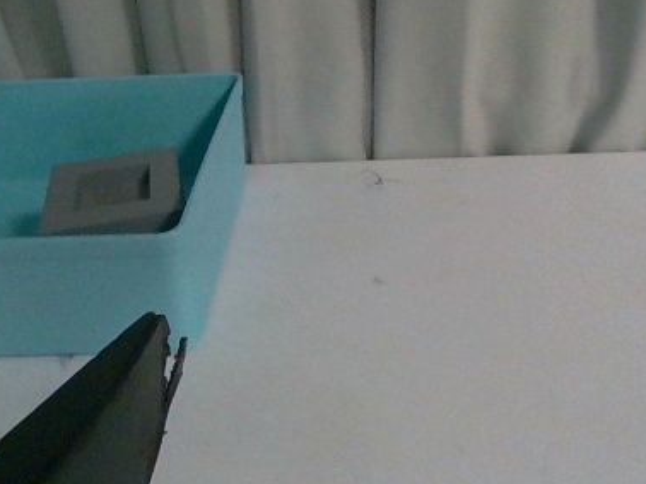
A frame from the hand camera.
Question: If this photo were flipped horizontally, would the square-recess gray cube seen at (130, 192) appear on the right or left side of the gripper?
A. right B. left
Answer: A

Question: Which way should the square-recess gray cube seen at (130, 192) slide to reach the nearer side edge of the photo, right or left?
A. left B. right
Answer: A

